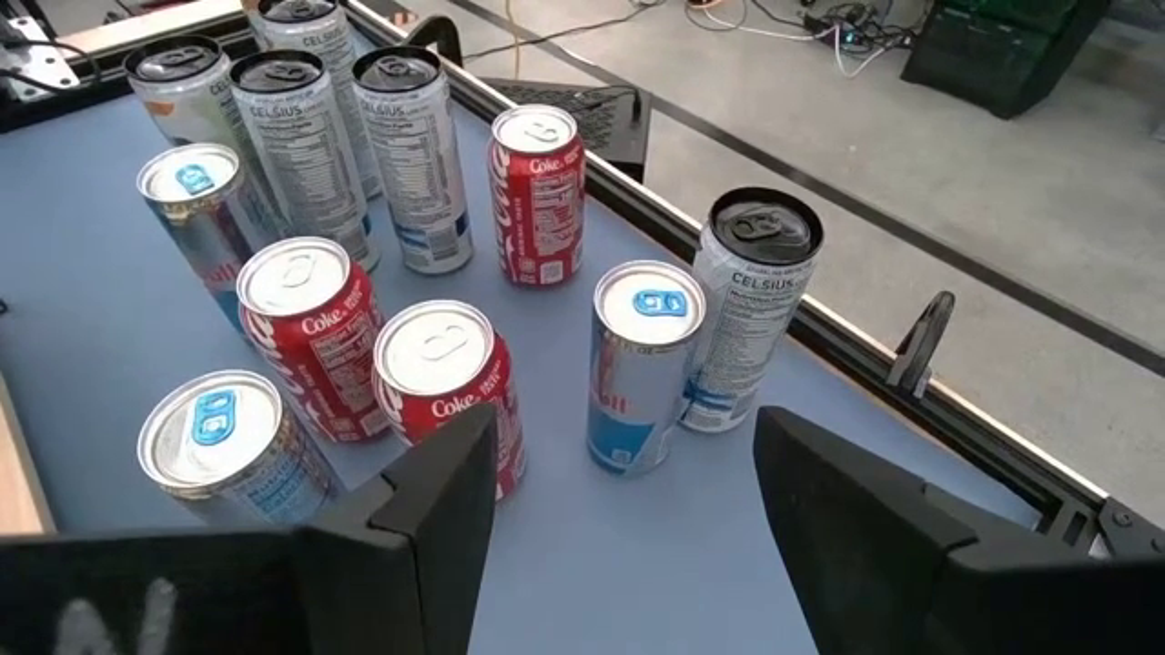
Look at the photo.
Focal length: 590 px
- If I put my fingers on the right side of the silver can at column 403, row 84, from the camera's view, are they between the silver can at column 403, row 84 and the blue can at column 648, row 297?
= yes
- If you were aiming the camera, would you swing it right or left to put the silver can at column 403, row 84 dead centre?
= left
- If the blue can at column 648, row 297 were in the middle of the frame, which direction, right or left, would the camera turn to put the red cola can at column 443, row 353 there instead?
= left
